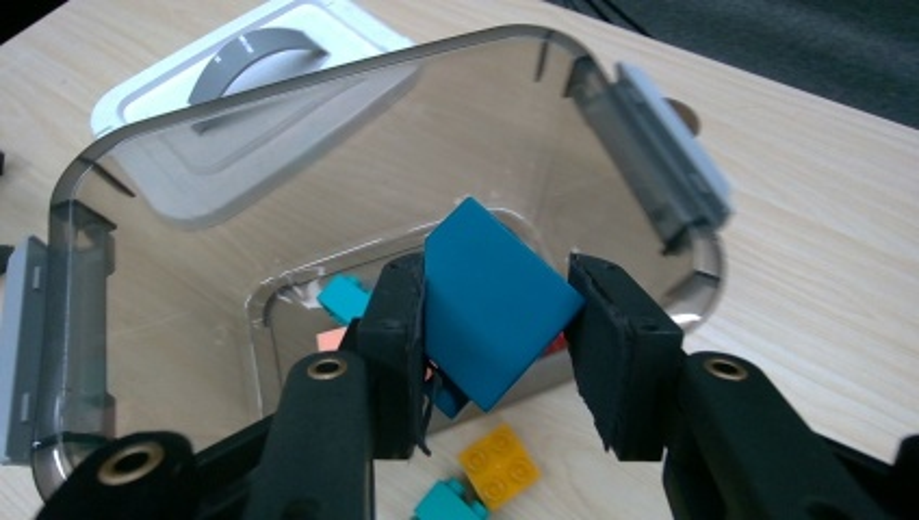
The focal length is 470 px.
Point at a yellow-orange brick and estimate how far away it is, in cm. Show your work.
Position in the image: (501, 471)
Opposite edges: (473, 483), (526, 448)
Apparent size = √((526 − 473)² + (483 − 448)²) = 64 px
True size ≈ 3.2 cm
Distance from the camera = focal length × true size / apparent size = 470 × 3.2 / 64 = 23.5 cm
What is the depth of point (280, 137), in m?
0.230
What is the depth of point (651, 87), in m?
0.211
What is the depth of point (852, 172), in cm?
33.9
